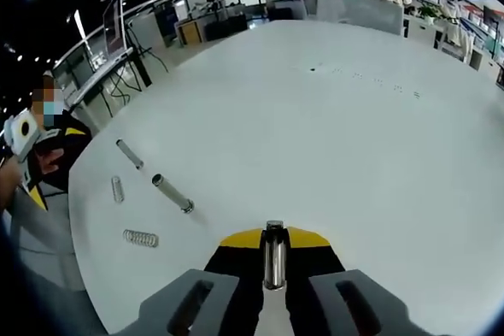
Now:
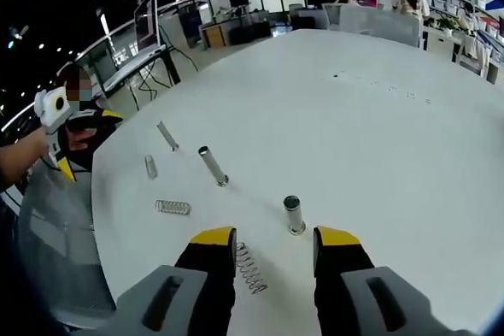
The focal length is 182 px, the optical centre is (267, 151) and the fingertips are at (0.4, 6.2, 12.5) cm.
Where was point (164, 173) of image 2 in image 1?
[130, 197]
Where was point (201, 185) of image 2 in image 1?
[165, 213]
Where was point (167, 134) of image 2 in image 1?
[128, 152]
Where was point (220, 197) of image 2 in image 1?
[186, 226]
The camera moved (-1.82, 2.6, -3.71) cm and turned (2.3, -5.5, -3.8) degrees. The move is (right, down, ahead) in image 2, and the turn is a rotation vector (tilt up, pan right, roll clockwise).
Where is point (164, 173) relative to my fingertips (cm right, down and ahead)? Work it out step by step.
Match in image 1: (130, 197)
Lens distortion: too large to triangulate
Depth ≈ 25.5 cm
Right of the camera ≈ -16.4 cm
Down from the camera ≈ 3.4 cm
Offset = (right, down, depth) - fingertips = (-16.4, 3.4, 25.5) - (0.4, 6.2, 12.5) = (-16.8, -2.8, 13.0) cm
Between the fingers? no
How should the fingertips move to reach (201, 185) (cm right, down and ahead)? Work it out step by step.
Match in image 1: (165, 213)
Lens distortion: too large to triangulate
Depth ≈ 22.4 cm
Right of the camera ≈ -8.7 cm
Down from the camera ≈ 4.3 cm
Offset = (right, down, depth) - fingertips = (-8.7, 4.3, 22.4) - (0.4, 6.2, 12.5) = (-9.1, -1.9, 9.9) cm
Between the fingers? no
